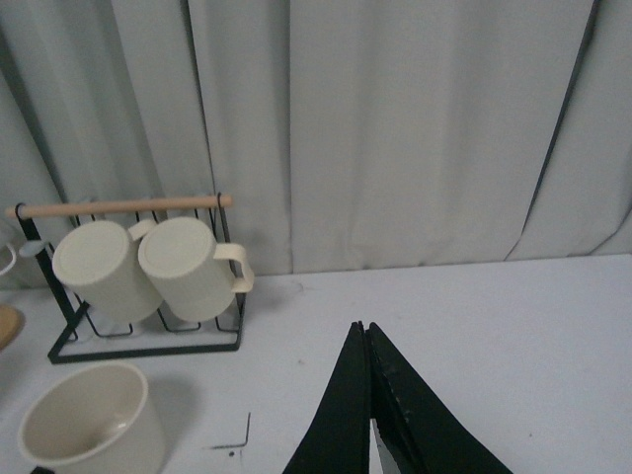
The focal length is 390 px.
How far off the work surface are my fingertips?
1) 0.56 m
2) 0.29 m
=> 2
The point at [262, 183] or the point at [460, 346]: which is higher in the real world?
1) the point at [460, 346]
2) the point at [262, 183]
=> 2
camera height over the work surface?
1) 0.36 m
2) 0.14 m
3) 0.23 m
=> 1
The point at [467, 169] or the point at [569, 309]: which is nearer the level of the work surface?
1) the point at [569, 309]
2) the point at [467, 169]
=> 1
